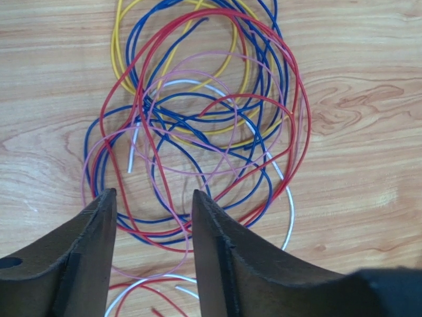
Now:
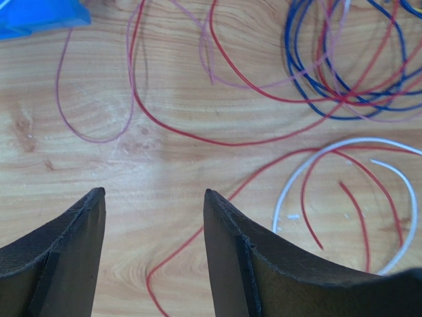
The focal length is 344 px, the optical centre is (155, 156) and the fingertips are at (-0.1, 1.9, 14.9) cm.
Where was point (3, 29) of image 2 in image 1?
out of view
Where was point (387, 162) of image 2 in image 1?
[187, 286]
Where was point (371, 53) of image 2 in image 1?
[151, 200]
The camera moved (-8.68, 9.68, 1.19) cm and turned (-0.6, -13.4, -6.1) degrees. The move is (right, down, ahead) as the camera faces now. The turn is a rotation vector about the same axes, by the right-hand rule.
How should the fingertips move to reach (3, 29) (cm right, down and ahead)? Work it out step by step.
In image 1: out of view, so can't triangulate
Depth by eye ≈ 20.8 cm
Right of the camera = (x − centre x) × depth ÷ focal length = (3 − 155) × 20.8 ÷ 344 = -9.2 cm
Down from the camera = (y − centre y) × depth ÷ focal length = (29 − 156) × 20.8 ÷ 344 = -7.7 cm
From the fingertips = (right, down, depth) − fingertips = (-9.2, -7.7, 20.8) − (-0.1, 1.9, 14.9) = (-9.1, -9.6, 5.9) cm
Would the fingertips close on that exact spot? no
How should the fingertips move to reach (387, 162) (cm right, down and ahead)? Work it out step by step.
In image 1: (187, 286)
Lens distortion: small
Corrected for the turn = (187, 286) rotated by (0.6, 13.4, 6.1) degrees = (256, 295)
Parallax in y = 295 − 162 = 133 px
Pixels from centre = 295 − 156 = 139 px
Depth = (focal length × move down − pixels from centre × move ahead) ÷ parallax = (344 × 9.68 − 139 × 1.19) ÷ 133 = (3329.92 − 165.41) ÷ 133 = 3164.51 ÷ 133 = 23.8 cm
Right of the camera = (x − centre x) × depth ÷ focal length = (387 − 155) × 23.8 ÷ 344 = 16.1 cm
Down from the camera = (y − centre y) × depth ÷ focal length = (162 − 156) × 23.8 ÷ 344 = 0.4 cm
From the fingertips = (right, down, depth) − fingertips = (16.1, 0.4, 23.8) − (-0.1, 1.9, 14.9) = (16.2, -1.5, 8.9) cm
Would the fingertips close on that exact spot? no
